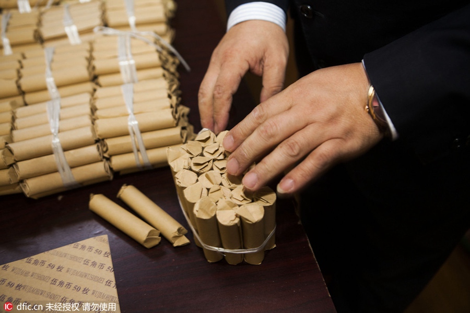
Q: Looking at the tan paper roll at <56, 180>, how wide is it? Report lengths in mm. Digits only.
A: 21
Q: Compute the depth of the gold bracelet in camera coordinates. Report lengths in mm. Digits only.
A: 359
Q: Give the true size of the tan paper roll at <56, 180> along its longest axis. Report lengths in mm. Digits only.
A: 100
